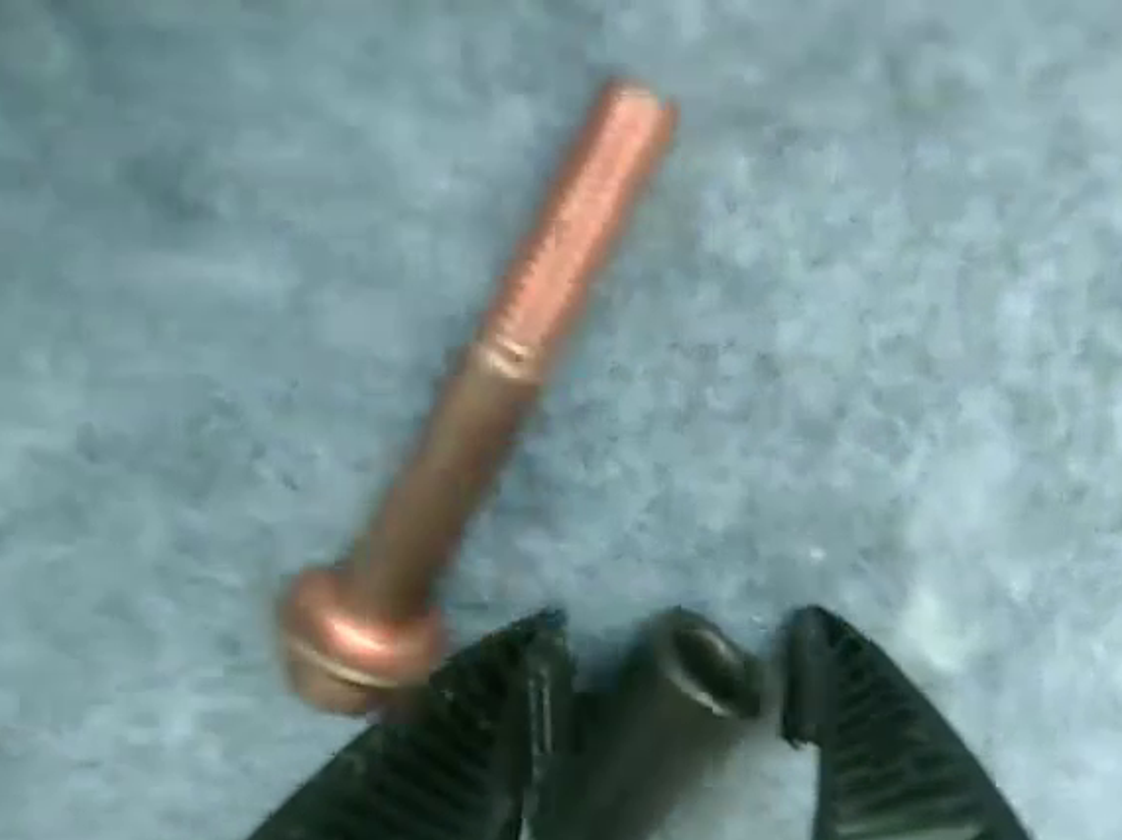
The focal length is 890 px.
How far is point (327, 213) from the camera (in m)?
0.091
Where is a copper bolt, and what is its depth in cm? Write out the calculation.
Location: (481, 376)
Edge pixels: (313, 705), (672, 134)
Apparent size = sqrt((672 - 313)^2 + (705 - 134)^2) = 674 px
Physical size: about 7.3 cm
Distance from the camera = focal length * physical size / apparent size = 890 * 7.3 / 674 = 9.6 cm
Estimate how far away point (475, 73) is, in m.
0.086
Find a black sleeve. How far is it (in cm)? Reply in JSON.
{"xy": [640, 758], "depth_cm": 10.8}
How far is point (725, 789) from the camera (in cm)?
13.0
